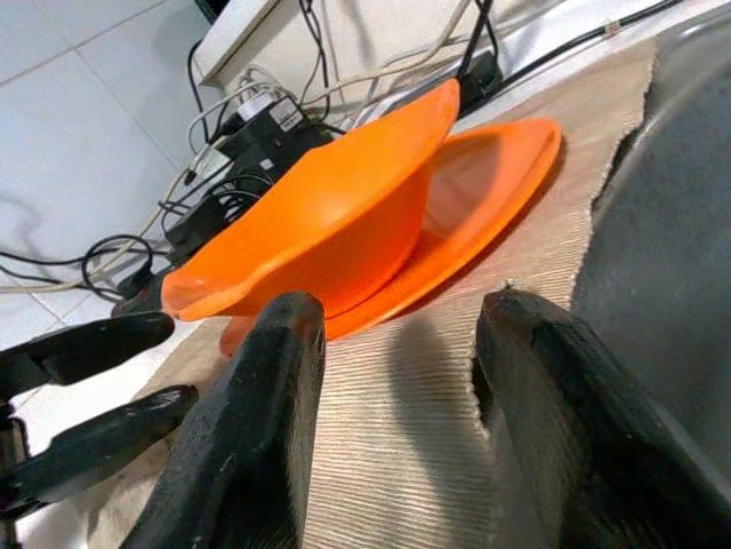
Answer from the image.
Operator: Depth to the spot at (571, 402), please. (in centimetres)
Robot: Maybe 6.5 cm.
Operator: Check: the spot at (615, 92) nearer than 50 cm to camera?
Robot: Yep.
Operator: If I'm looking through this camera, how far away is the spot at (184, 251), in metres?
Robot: That's 0.513 m.
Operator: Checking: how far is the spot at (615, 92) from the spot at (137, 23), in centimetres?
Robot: About 74.0 cm apart.
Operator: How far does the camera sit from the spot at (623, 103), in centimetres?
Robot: It's about 22.6 cm away.
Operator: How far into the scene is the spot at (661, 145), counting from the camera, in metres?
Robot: Maybe 0.217 m.
